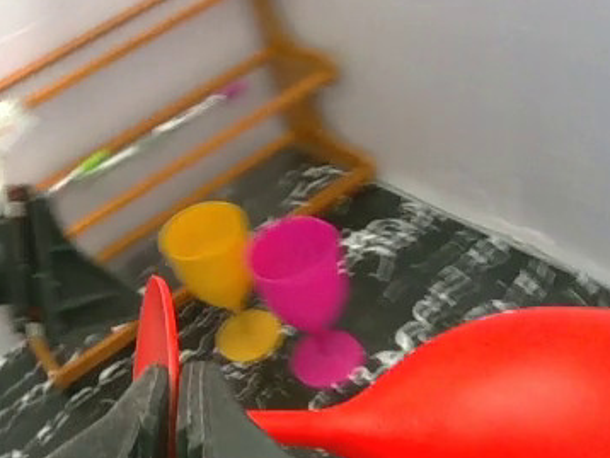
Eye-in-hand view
Estimate how far from the lens the spot at pixel column 488, row 326 is.
Options: 19.8 centimetres | 4.5 centimetres | 41.6 centimetres | 9.5 centimetres
=> 19.8 centimetres
Estimate how far from the lens the spot at pixel column 145, row 377 is.
Options: 8.6 centimetres | 12.7 centimetres
=> 12.7 centimetres
Estimate how far from the lens the spot at pixel column 600, row 414 is.
Options: 10.8 centimetres | 28.3 centimetres | 17.5 centimetres | 6.7 centimetres
=> 17.5 centimetres
Estimate how far from the lens the spot at pixel column 84, row 28 is.
Options: 42.2 centimetres | 79.2 centimetres
=> 79.2 centimetres
